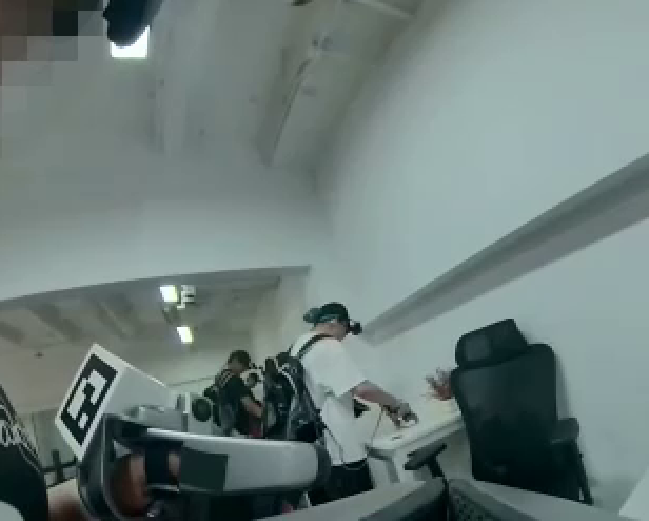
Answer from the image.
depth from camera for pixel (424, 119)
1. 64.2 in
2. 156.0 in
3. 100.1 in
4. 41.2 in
1
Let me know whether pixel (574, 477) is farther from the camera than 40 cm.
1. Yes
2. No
1
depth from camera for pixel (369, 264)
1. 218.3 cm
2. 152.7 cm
1
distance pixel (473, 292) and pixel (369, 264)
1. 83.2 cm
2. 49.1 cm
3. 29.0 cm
1
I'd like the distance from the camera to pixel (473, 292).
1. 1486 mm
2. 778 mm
1
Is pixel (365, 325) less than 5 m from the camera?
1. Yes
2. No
1
